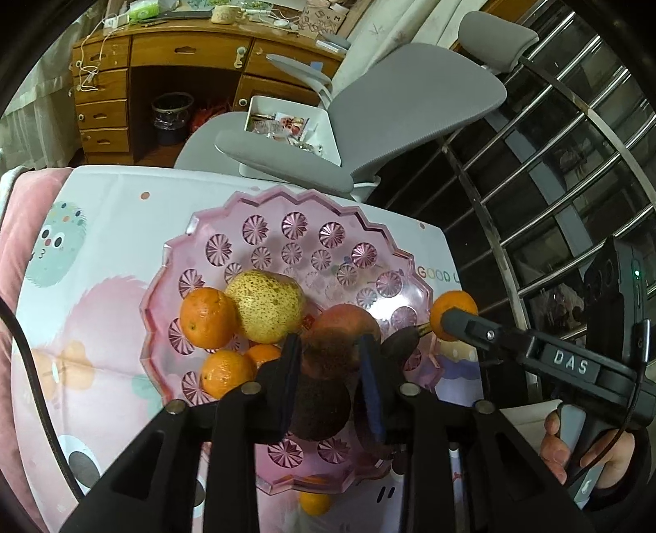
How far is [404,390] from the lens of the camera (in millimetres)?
76

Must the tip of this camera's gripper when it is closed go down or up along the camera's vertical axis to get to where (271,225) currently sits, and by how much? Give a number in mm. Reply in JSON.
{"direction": "up", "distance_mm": 88}

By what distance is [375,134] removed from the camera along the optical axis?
463 millimetres

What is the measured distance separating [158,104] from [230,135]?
1130mm

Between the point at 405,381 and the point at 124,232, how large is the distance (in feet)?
0.991

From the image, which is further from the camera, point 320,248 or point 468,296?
point 320,248

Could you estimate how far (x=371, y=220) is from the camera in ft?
1.247

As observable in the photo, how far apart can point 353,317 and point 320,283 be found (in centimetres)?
7.6

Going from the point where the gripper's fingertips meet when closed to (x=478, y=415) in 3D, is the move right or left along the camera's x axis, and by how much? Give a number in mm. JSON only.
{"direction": "right", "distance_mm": 47}

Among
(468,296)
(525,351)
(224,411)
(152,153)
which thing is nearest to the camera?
(224,411)

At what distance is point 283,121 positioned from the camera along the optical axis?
0.652 metres

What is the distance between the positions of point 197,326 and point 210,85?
1.399 m

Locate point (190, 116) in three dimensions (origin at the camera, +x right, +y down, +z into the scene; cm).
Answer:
(-70.3, -83.7, 96.4)

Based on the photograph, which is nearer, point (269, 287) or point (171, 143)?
point (269, 287)

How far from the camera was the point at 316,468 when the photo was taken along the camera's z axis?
15.4 centimetres

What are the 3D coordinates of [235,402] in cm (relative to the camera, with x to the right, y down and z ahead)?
(-2.9, 3.9, 6.9)

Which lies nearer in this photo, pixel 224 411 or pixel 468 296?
pixel 224 411

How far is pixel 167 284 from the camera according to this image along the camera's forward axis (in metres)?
0.164

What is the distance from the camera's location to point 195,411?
68 millimetres

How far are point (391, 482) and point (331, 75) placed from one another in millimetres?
1090

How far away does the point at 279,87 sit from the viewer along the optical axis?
73.6 cm

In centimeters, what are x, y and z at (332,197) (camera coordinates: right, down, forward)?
(0.8, -12.3, 36.7)

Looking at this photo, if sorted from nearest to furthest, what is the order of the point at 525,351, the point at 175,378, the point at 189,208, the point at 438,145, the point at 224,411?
the point at 224,411 < the point at 525,351 < the point at 175,378 < the point at 189,208 < the point at 438,145

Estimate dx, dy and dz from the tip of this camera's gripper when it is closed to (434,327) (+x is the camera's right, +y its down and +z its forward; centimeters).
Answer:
(8.1, 0.2, 4.5)

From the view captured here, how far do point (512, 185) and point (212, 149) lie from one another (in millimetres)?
755

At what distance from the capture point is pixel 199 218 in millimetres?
189

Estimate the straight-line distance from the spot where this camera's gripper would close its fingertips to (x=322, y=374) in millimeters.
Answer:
71
